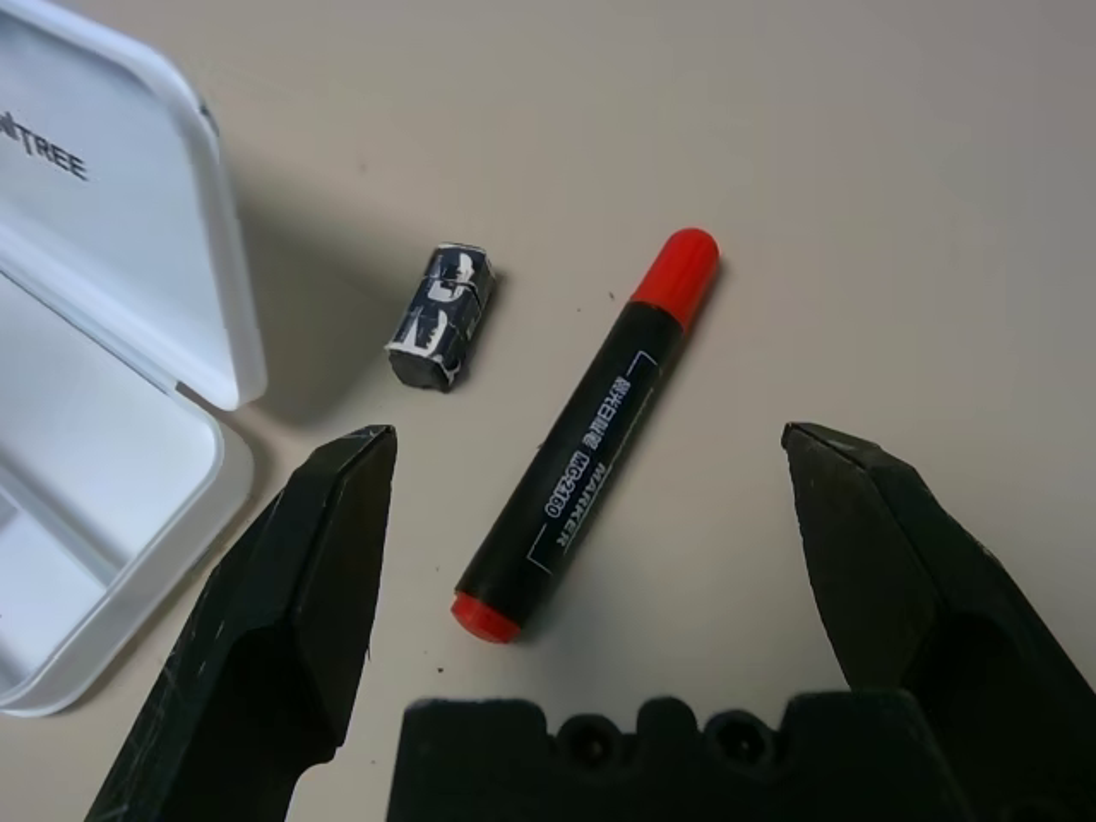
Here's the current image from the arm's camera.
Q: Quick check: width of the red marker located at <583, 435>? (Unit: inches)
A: 0.7in.
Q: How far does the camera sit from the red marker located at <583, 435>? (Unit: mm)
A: 166mm.
